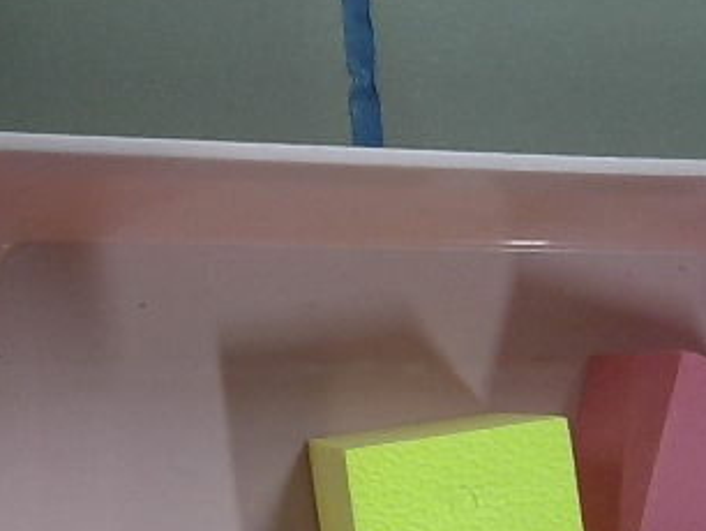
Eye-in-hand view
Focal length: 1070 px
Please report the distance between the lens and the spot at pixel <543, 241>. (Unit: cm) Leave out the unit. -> 35.0
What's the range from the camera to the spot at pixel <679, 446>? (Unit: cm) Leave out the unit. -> 29.5
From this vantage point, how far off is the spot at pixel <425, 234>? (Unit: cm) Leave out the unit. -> 33.2
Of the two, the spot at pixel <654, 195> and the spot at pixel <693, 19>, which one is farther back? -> spot at pixel <693, 19>
